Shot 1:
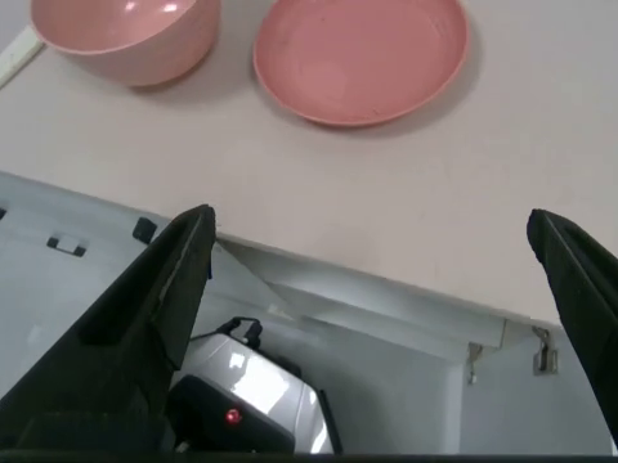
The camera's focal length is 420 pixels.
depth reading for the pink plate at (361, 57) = 38.9 cm
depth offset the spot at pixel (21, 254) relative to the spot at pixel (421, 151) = 102.0 cm
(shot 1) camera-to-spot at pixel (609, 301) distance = 8.5 cm
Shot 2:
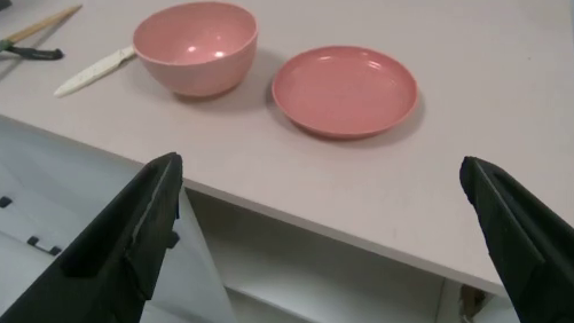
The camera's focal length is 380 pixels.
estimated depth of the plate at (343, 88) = 51.6 cm
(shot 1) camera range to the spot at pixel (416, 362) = 99.3 cm
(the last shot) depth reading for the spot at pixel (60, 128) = 46.0 cm
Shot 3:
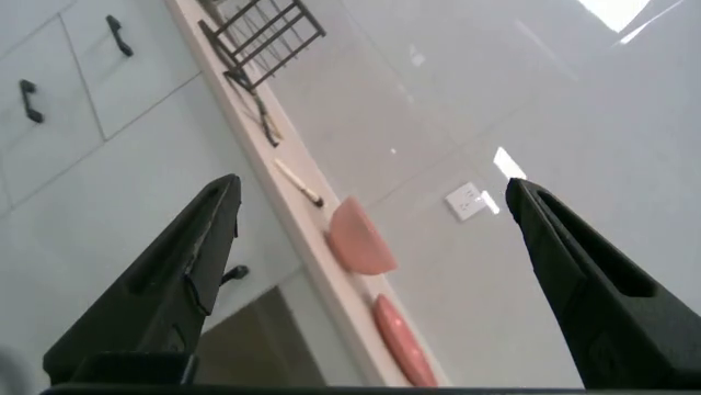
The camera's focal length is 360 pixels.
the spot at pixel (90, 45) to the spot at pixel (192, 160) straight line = 40.8 cm
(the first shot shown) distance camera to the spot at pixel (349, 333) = 104.9 cm
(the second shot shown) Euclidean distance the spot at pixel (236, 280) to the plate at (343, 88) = 43.5 cm
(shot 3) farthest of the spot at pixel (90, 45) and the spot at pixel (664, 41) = the spot at pixel (664, 41)
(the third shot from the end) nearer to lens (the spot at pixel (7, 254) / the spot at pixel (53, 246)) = the spot at pixel (53, 246)
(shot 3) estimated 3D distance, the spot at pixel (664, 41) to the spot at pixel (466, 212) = 75.0 cm
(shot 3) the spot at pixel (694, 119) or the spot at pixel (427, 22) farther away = the spot at pixel (427, 22)
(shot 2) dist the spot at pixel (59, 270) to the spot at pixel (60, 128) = 45.1 cm
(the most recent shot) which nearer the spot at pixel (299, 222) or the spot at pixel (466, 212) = the spot at pixel (299, 222)
